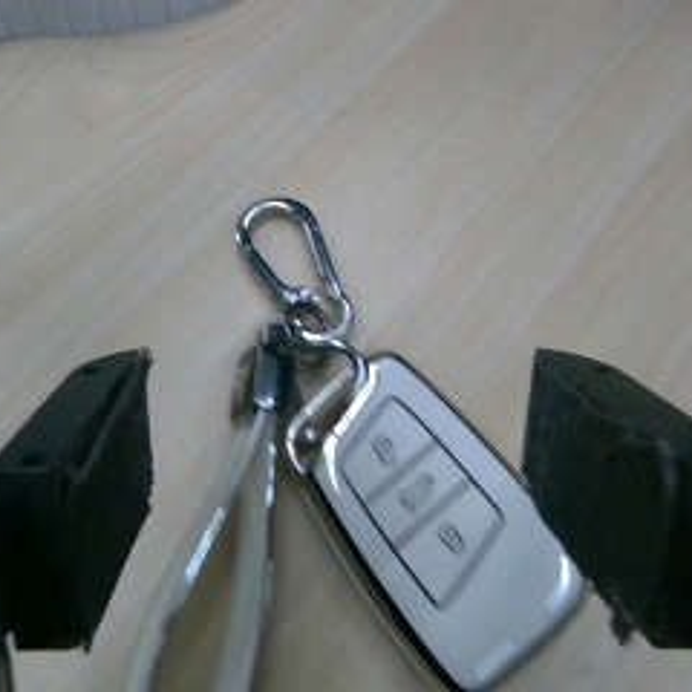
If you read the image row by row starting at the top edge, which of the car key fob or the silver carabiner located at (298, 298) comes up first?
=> the silver carabiner
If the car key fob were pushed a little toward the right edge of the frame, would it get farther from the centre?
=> yes
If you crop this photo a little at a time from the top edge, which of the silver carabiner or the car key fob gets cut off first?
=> the silver carabiner
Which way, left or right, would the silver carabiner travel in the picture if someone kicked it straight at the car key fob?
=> right
